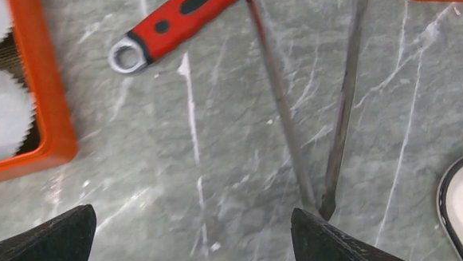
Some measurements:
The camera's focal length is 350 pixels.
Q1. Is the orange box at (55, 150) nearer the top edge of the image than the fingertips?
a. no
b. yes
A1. b. yes

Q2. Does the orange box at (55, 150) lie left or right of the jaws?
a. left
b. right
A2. a. left

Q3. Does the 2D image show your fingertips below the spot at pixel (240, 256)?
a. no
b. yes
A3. a. no

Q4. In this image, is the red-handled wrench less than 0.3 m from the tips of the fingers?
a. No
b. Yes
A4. b. Yes

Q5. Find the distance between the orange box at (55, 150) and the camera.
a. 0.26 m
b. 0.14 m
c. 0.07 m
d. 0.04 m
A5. a. 0.26 m

